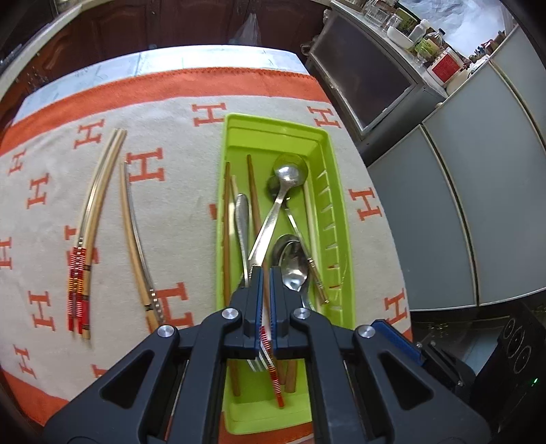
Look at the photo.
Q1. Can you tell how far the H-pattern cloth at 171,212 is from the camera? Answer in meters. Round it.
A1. I'd say 0.19 m.

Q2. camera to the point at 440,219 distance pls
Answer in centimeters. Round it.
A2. It's roughly 44 cm from the lens.

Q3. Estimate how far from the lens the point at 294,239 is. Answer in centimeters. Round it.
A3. About 20 cm from the camera.

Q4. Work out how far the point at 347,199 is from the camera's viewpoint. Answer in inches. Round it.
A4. Its depth is about 10 in.

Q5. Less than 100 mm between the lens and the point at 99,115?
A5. No.

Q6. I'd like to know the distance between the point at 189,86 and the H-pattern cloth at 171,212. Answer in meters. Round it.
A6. Somewhere around 0.20 m.

